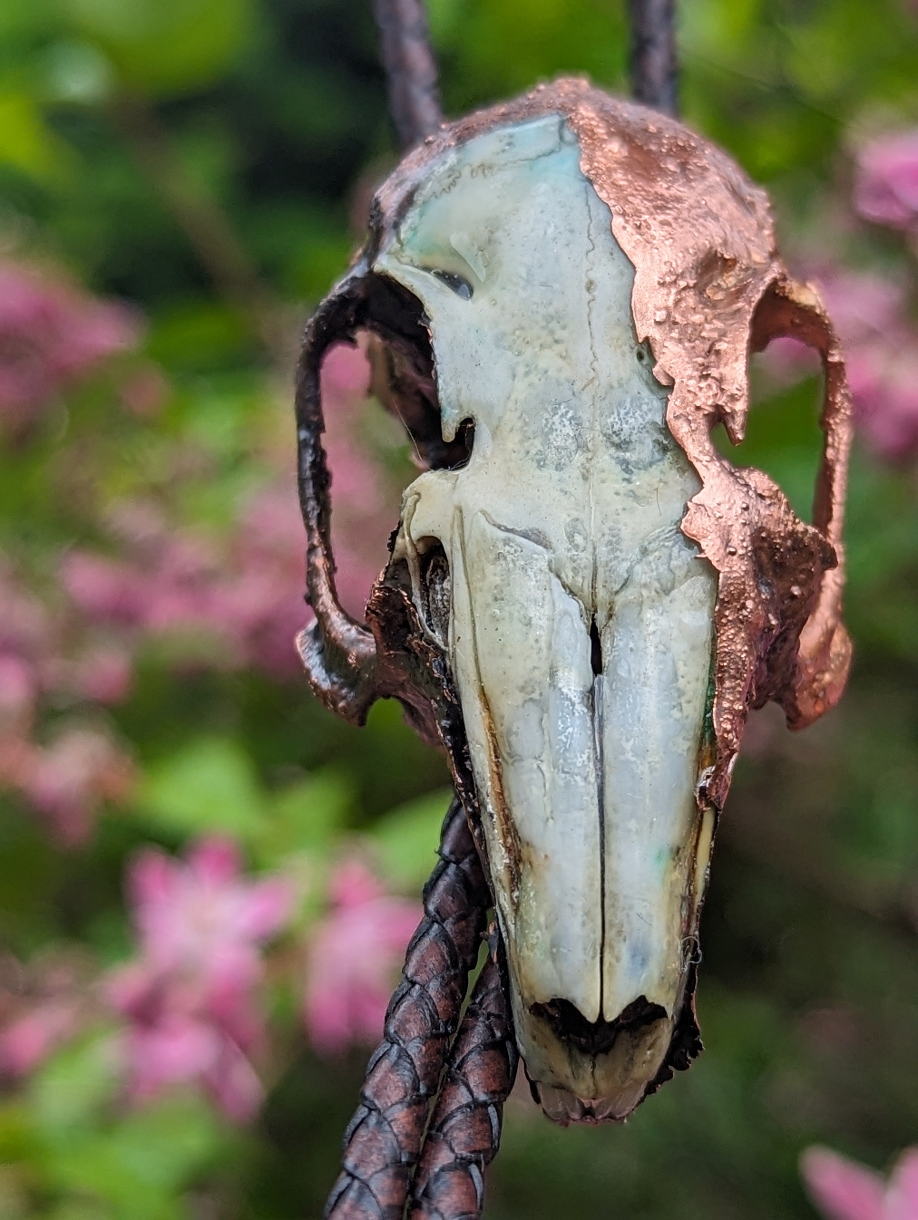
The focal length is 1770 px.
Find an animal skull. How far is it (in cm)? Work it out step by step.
Position in the image: (583, 542)
Edges: (561, 88), (612, 1113)
Apparent span = √((612 − 561)² + (1113 − 88)²) = 1026 px
Actual span ≈ 6.0 cm
Depth = focal length × actual span / apparent span = 1770 × 6.0 / 1026 = 10.4 cm
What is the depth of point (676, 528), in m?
0.101
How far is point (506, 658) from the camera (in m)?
0.100
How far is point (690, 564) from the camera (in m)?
0.101
